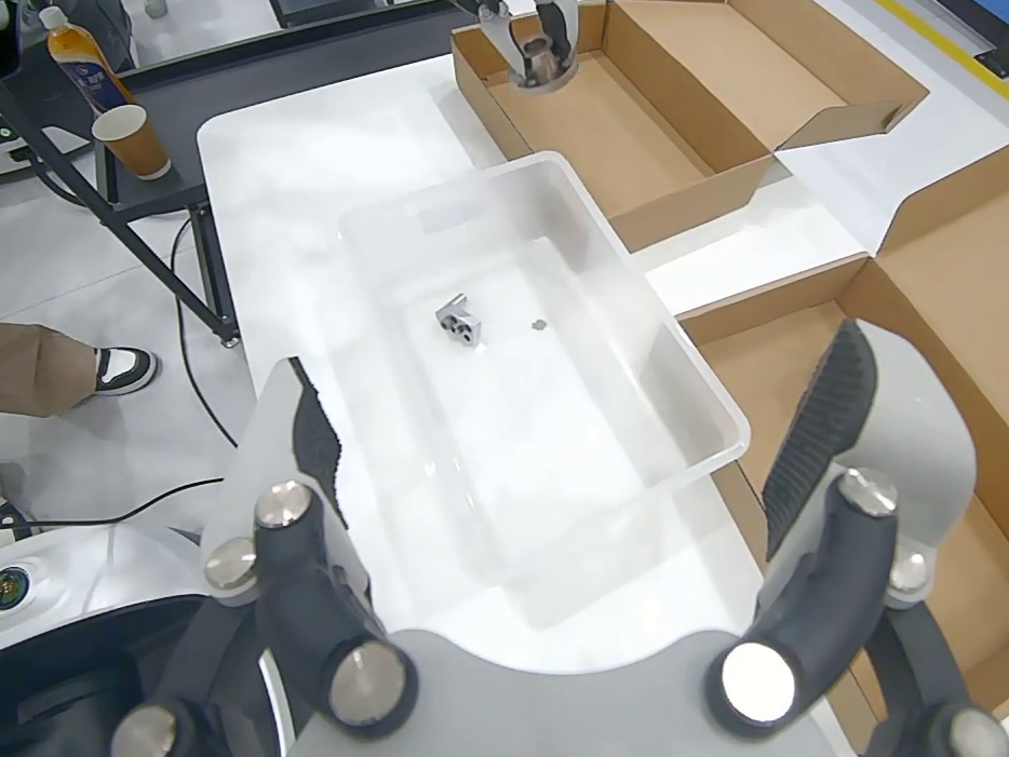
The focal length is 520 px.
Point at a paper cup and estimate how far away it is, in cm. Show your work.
Position in the image: (124, 129)
Opposite edges: (112, 109), (148, 180)
Apparent span = sqrt((148 - 112)**2 + (180 - 109)**2) = 80 px
Physical span ~ 11.1 cm
Distance from the camera = focal length * physical span / apparent span = 520 * 11.1 / 80 = 72.2 cm
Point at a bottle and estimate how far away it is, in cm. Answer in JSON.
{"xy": [71, 45], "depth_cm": 72.1}
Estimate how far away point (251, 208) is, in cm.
51.2
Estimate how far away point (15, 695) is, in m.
0.523
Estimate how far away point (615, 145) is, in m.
0.591
